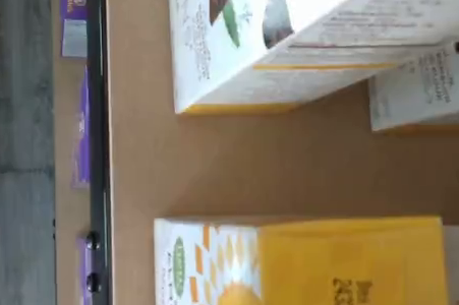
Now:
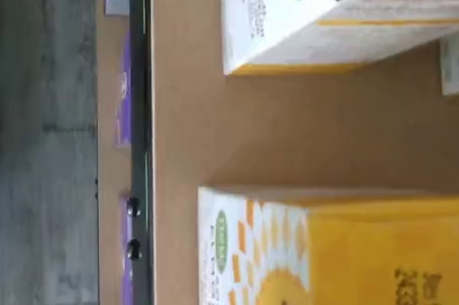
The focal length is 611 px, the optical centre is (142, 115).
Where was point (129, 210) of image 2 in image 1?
[88, 245]
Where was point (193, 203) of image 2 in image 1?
[150, 237]
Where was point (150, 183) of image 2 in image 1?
[108, 217]
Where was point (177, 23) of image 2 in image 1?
[132, 67]
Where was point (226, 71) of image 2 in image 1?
[177, 111]
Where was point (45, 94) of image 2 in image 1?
[1, 135]
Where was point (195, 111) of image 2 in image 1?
[150, 148]
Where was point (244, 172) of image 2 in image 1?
[196, 204]
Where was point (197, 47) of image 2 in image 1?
[151, 88]
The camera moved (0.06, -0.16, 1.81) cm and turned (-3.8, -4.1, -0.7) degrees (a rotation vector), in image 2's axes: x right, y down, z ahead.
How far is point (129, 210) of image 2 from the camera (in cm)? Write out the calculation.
Same point in image 1: (88, 245)
Lens distortion: small
Without the rotation = (88, 245) rotated by (3.8, 4.1, 0.7) degrees = (131, 202)
Parallax in y = 202 - 210 = -8 px, too small to triangulate
Depth: about 30.3 cm
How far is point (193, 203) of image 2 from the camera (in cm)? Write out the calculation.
Same point in image 1: (150, 237)
Lens distortion: small
Without the rotation = (150, 237) rotated by (3.8, 4.1, 0.7) degrees = (192, 196)
Parallax in y = 196 - 203 = -7 px, too small to triangulate
Depth: about 24.8 cm
